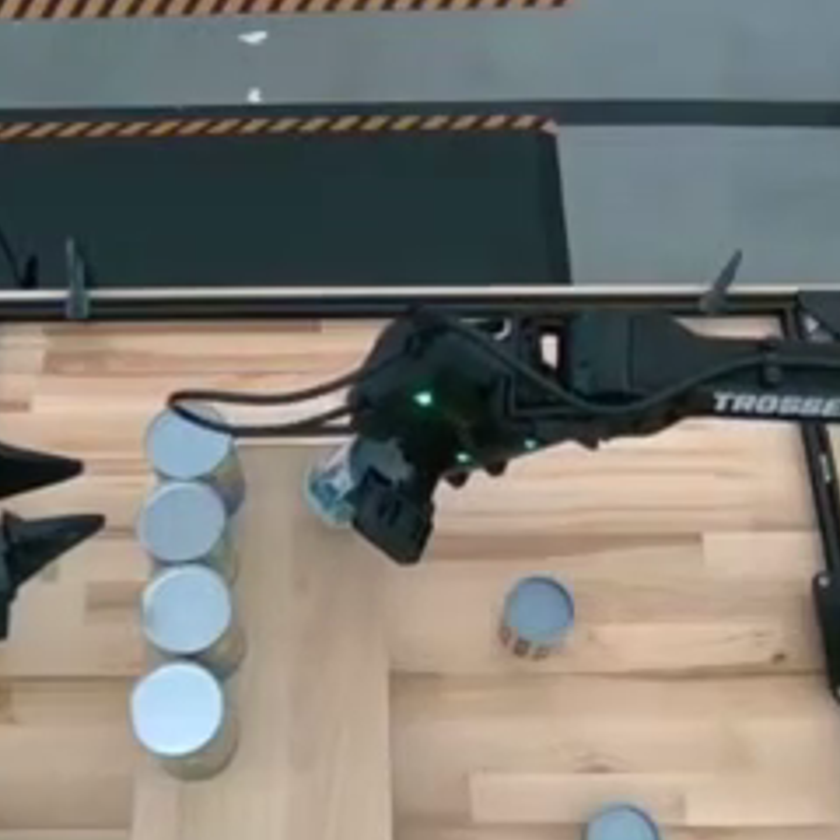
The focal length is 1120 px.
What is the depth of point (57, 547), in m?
0.721
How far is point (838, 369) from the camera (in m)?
0.653
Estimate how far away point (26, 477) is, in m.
0.760
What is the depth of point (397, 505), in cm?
76.1
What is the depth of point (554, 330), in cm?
70.7
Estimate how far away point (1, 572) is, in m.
0.649
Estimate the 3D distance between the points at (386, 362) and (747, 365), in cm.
21.6
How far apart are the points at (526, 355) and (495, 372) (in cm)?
2.2
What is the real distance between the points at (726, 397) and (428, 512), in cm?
22.0
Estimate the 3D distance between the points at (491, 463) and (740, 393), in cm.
17.7
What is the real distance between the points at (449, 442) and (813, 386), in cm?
23.3
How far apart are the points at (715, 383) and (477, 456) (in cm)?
16.9
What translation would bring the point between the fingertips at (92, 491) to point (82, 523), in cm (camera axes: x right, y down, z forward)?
0.2, 2.0, -3.4
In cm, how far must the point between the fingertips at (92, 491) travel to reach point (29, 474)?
4.5
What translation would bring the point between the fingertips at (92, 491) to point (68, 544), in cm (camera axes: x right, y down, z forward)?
-0.8, 3.4, -3.1
